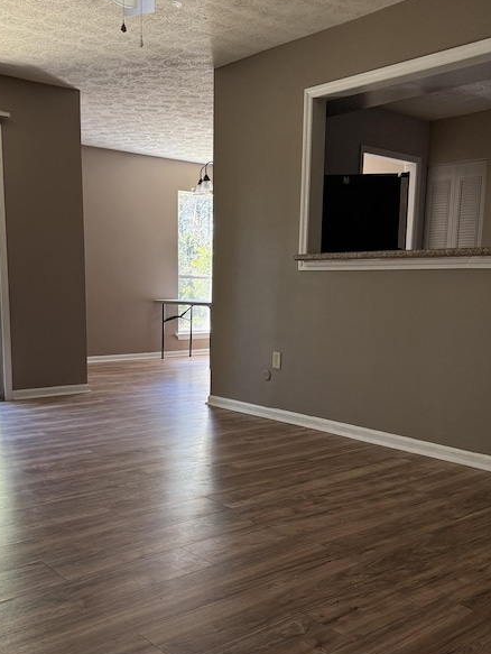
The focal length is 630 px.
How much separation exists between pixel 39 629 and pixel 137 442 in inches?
80.4

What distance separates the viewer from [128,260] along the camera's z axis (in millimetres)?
7702

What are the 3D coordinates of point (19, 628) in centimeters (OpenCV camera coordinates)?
(-59, 79, 156)

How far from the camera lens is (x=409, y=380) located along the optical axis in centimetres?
356

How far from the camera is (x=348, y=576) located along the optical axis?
1934 millimetres

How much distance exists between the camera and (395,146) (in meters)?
5.80

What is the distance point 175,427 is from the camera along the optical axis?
399cm

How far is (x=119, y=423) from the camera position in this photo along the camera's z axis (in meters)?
4.11

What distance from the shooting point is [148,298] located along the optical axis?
791 cm

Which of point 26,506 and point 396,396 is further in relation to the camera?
point 396,396

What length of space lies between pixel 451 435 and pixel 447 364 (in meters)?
0.38

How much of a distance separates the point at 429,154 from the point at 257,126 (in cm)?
244

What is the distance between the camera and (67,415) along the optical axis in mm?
4346

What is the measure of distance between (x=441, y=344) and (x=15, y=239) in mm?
3328

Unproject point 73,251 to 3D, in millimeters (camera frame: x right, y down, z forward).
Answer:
(-1451, -628, 5292)

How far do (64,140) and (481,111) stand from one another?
143 inches

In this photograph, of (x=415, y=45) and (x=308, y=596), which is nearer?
(x=308, y=596)

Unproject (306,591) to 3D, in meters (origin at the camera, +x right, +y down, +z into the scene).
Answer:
(0.18, 0.78, 1.82)

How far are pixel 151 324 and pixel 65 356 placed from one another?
2728 millimetres

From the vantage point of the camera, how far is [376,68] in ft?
12.2

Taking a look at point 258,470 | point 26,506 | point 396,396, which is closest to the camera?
point 26,506

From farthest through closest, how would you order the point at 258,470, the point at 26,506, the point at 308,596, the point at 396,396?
1. the point at 396,396
2. the point at 258,470
3. the point at 26,506
4. the point at 308,596

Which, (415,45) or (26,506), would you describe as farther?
(415,45)
